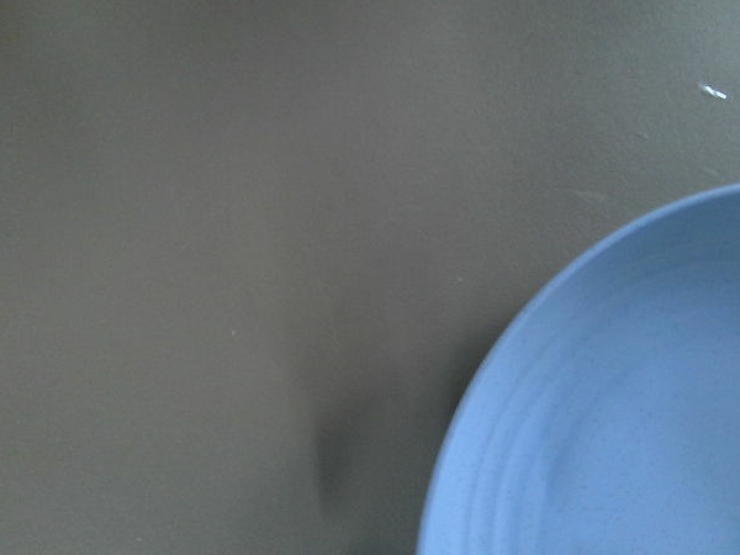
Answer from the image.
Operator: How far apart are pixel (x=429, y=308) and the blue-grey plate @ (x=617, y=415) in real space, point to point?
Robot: 6.7 cm
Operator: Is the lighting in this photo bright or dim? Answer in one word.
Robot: Dim
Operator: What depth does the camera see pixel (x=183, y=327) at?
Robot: 17.6 cm
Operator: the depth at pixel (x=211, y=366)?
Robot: 17.7 cm
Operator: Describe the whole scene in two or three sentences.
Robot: A round, light blue dish with a smooth rim sits on a plain grey-brown surface, partly cut off at the lower right. The rest of the surface is mostly empty, with a few small specks, a small shiny mark near the upper right and soft shadows beside the dish.
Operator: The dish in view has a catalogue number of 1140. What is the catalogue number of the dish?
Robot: The dish's catalogue number is 1140.
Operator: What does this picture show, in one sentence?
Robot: It shows part of a light blue round dish resting on a mostly bare grey-brown surface.
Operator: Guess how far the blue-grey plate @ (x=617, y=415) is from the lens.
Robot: 17.8 cm
